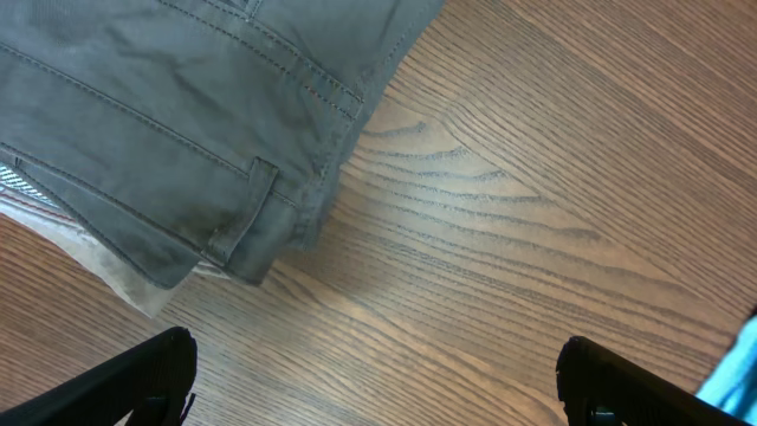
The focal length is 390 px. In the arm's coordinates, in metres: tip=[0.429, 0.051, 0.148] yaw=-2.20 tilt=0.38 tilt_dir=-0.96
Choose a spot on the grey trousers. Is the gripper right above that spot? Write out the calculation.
Grey trousers: at (187, 105)
Going straight down, the gripper lands at: (347, 241)
Error right in the picture ~ -0.068 m
Error up in the picture ~ 0.070 m
Picture right, in the arm's axes = (cos(yaw), sin(yaw)) = (cos(-2.20), sin(-2.20)) = (-0.589, -0.808)
Picture up, in the arm's axes = (-sin(yaw), cos(yaw)) = (0.808, -0.589)
Move = error right * picture right + error up * picture up = -0.068 * (-0.589, -0.808) + 0.070 * (0.808, -0.589) = (0.097, 0.014) m
Goal = tip + move = (0.429, 0.051) + (0.097, 0.014) = (0.526, 0.065) m
Distance to move = sqrt(0.097**2 + 0.014**2) = 0.098 m
Lined up (within 0.02 m)? 0.098 >= 0.02, so no
